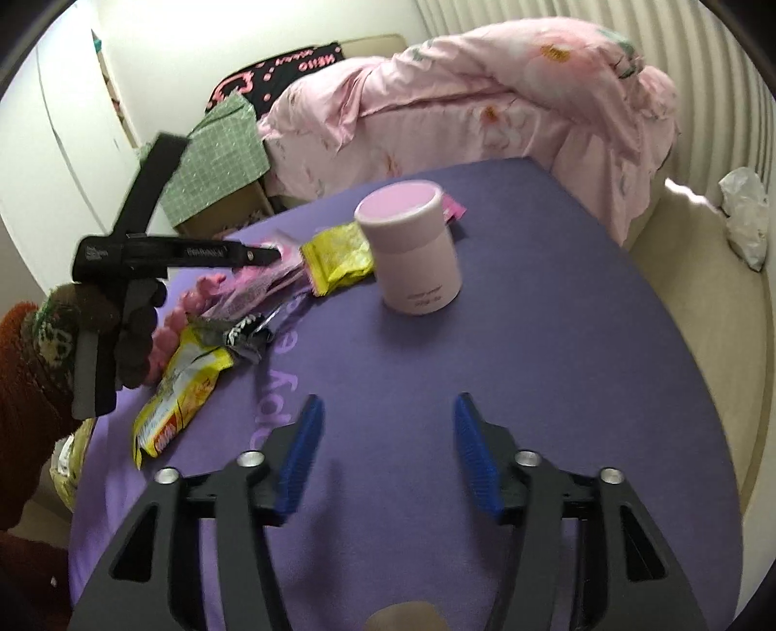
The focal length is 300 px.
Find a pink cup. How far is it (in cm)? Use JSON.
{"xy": [412, 257], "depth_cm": 15.5}
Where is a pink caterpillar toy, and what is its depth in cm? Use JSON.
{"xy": [178, 314], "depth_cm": 24.2}
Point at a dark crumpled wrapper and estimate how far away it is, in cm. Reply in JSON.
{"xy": [237, 336], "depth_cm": 18.5}
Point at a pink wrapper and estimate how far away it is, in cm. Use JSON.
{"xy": [261, 284], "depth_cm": 23.5}
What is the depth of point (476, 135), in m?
0.37
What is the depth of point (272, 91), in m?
1.40
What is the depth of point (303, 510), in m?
0.12
